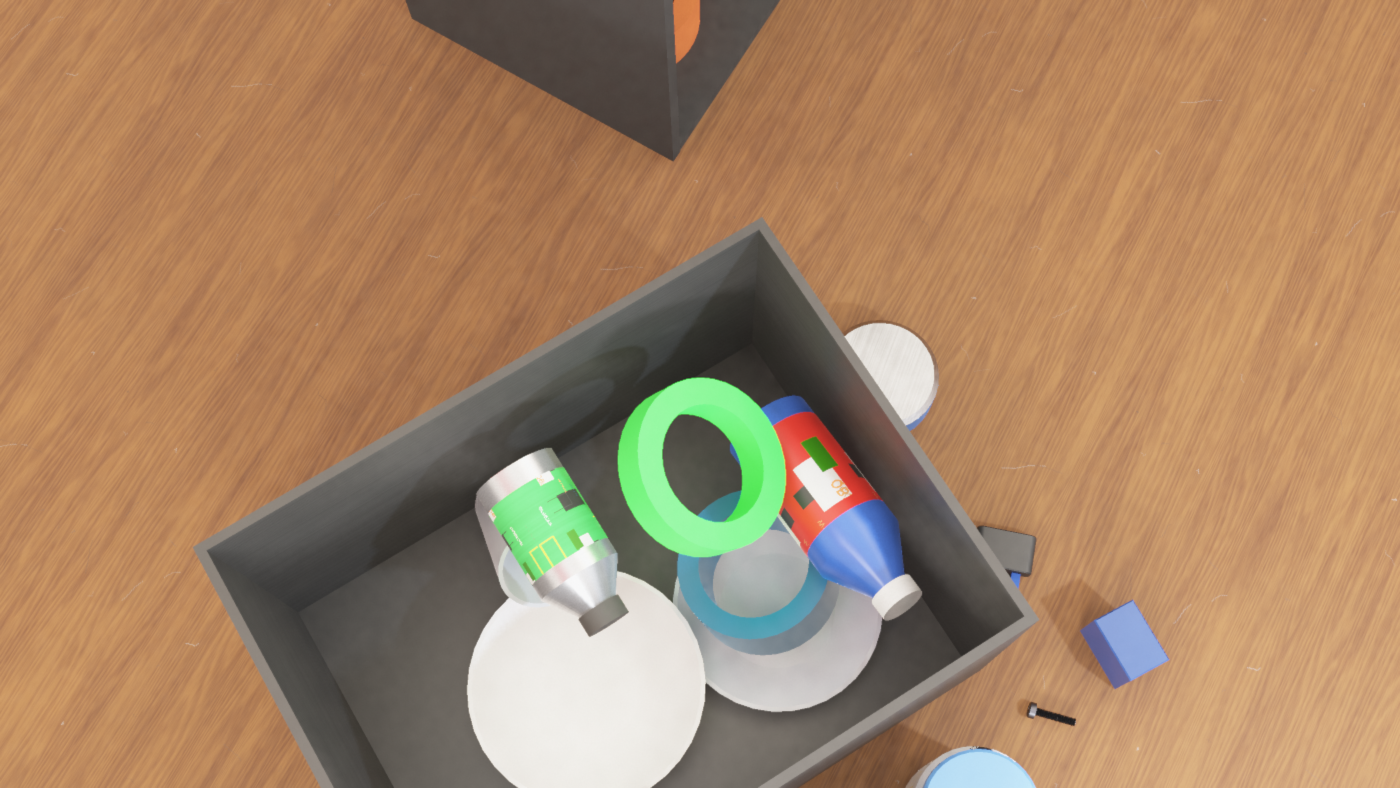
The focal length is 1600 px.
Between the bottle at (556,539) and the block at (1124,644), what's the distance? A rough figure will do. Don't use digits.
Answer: Forty centimetres.
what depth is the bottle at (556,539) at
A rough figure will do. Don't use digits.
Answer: Ninety-nine centimetres.
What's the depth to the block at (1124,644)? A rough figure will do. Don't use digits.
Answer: One hundred ten centimetres.
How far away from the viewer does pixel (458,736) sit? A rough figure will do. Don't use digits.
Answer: One hundred thirteen centimetres.
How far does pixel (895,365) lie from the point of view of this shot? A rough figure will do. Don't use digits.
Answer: One hundred seventeen centimetres.
